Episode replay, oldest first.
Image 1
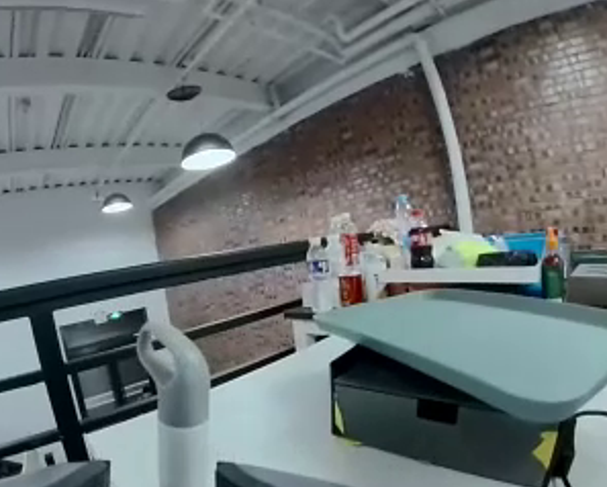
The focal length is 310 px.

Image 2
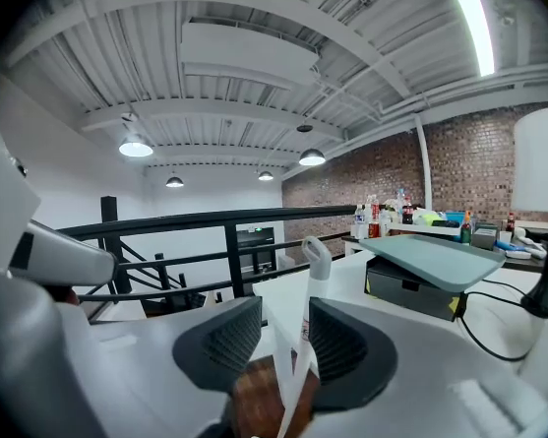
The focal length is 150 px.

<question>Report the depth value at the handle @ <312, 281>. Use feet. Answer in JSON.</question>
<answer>{"estimate_ft": 0.5}</answer>
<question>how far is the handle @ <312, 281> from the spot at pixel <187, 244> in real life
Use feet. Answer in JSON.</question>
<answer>{"estimate_ft": 18.0}</answer>
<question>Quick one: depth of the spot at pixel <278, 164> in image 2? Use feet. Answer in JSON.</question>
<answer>{"estimate_ft": 20.4}</answer>
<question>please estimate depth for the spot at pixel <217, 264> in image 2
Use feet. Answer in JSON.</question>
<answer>{"estimate_ft": 16.6}</answer>
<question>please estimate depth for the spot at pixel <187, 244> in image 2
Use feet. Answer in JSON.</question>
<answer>{"estimate_ft": 15.3}</answer>
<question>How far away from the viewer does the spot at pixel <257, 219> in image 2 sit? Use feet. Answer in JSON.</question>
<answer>{"estimate_ft": 2.7}</answer>
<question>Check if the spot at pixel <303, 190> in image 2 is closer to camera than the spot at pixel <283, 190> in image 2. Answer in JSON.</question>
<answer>{"estimate": true}</answer>
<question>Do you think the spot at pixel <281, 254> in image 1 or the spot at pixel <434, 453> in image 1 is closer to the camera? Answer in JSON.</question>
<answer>{"estimate": "spot at pixel <434, 453> in image 1"}</answer>
